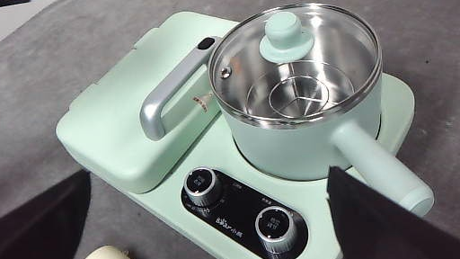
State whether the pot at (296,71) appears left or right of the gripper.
Right, no doubt.
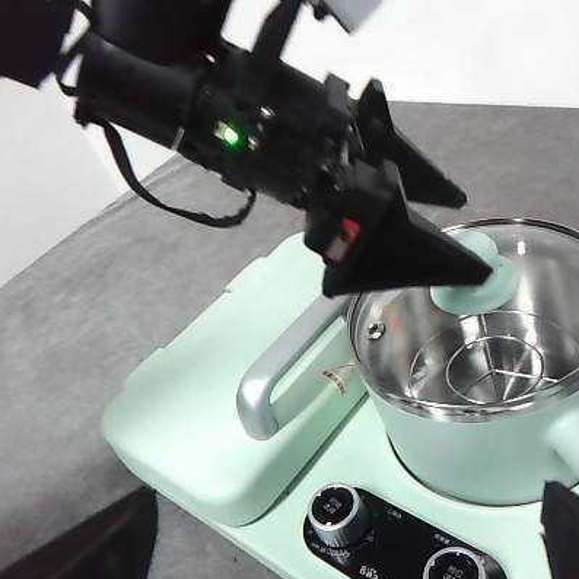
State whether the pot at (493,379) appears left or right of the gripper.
Right, no doubt.
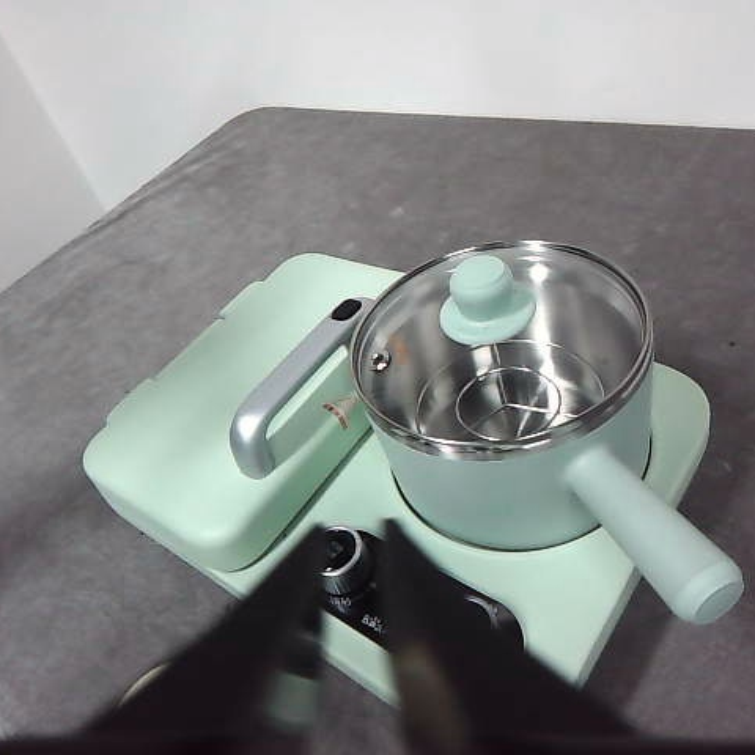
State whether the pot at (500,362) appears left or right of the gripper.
Right, no doubt.
